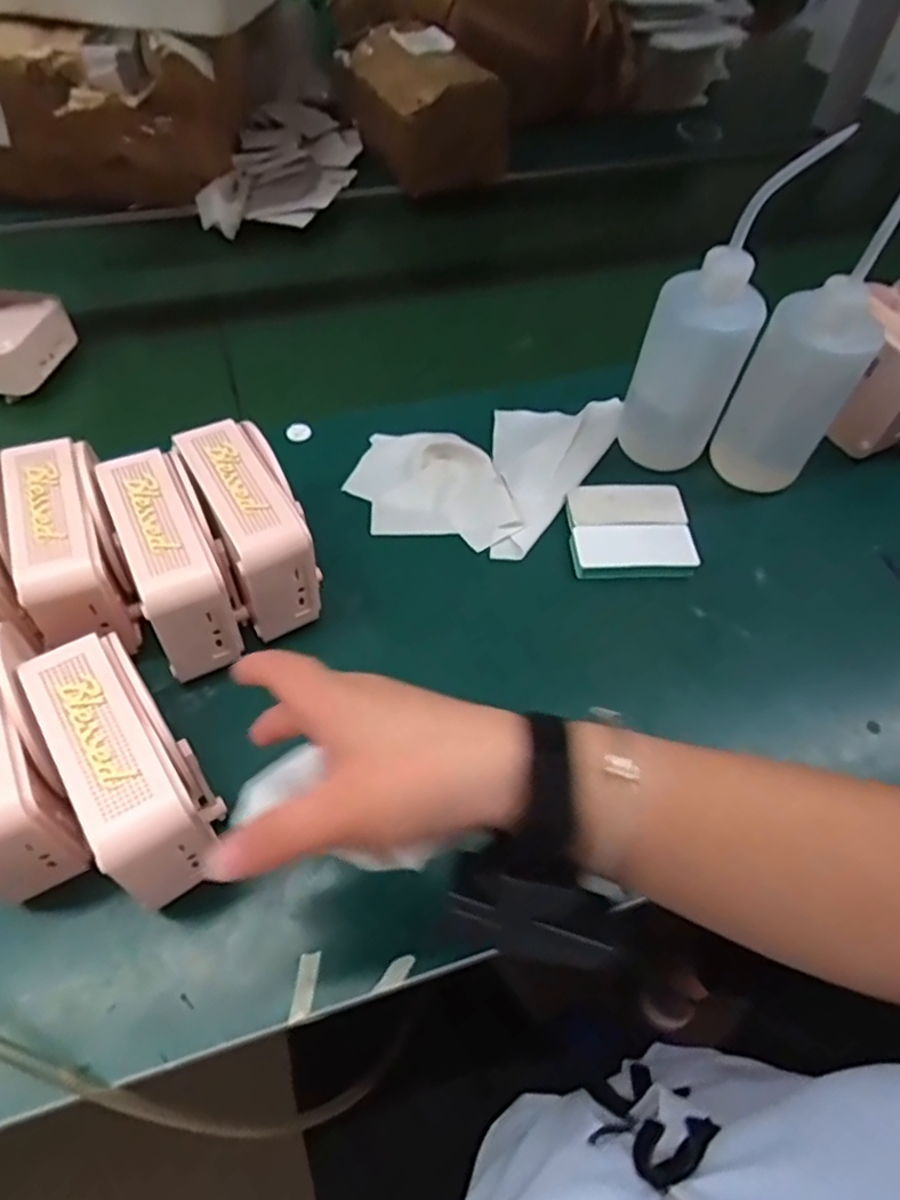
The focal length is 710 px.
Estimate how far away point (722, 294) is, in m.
0.499
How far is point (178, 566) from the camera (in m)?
0.430
